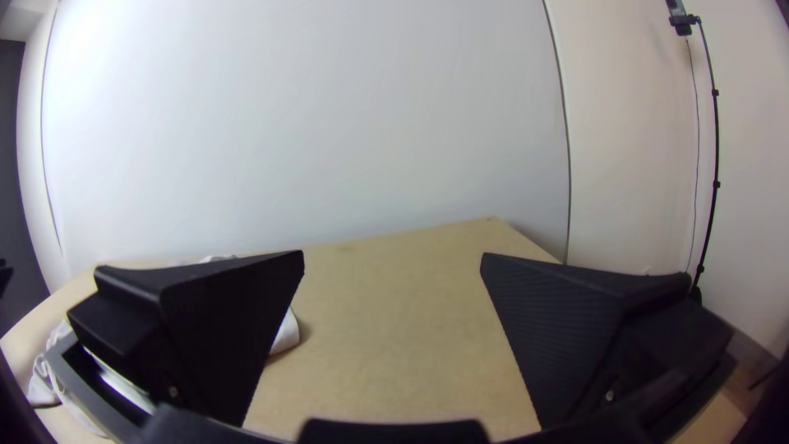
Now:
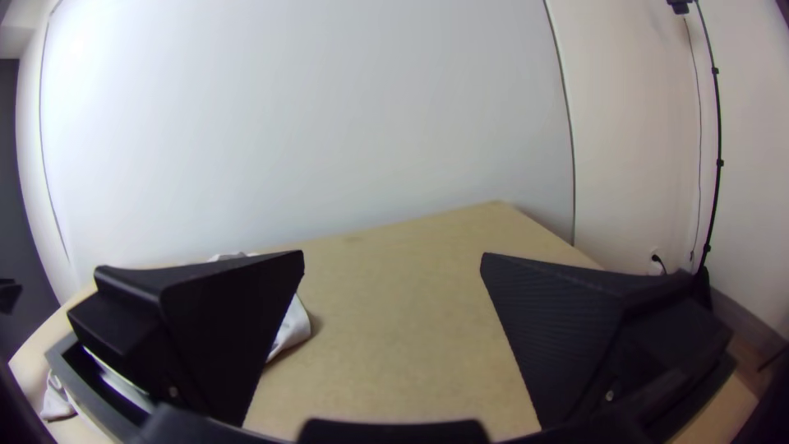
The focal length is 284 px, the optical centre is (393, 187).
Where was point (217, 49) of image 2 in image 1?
[220, 51]
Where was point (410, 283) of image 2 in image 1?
[401, 294]
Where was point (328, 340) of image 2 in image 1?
[316, 348]
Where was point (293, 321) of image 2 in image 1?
[283, 327]
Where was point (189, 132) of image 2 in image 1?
[187, 132]
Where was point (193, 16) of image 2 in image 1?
[198, 16]
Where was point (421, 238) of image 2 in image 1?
[414, 250]
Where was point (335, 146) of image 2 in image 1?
[332, 155]
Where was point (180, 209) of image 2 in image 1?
[174, 209]
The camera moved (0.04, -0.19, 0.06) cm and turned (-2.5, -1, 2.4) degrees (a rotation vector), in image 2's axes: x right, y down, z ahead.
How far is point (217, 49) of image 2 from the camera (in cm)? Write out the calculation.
In image 1: (220, 51)
Lens distortion: too large to triangulate
Depth by eye ≈ 47.6 cm
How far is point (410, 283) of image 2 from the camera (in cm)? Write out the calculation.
In image 1: (401, 294)
Lens distortion: small
Corrected for the turn = (401, 294) rotated by (2.5, 1, -2.4) degrees = (410, 280)
Parallax in y = 280 - 283 = -3 px, too small to triangulate
Depth by eye ≈ 34.9 cm
